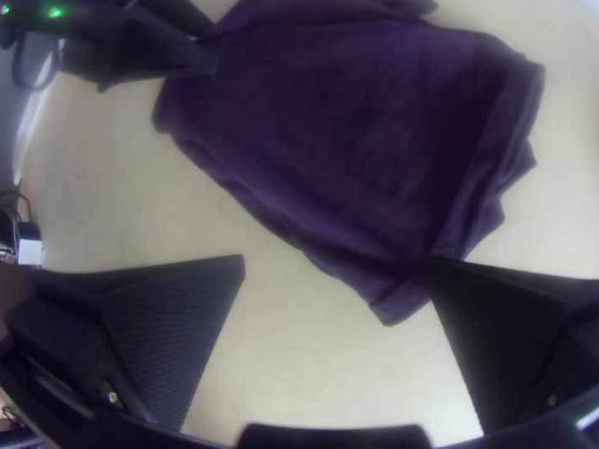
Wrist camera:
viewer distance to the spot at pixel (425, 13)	17.6 cm
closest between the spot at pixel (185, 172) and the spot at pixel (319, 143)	the spot at pixel (319, 143)
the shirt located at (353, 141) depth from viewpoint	16.7 cm
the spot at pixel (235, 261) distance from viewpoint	11.0 cm
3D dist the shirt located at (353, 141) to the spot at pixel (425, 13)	14.6 cm
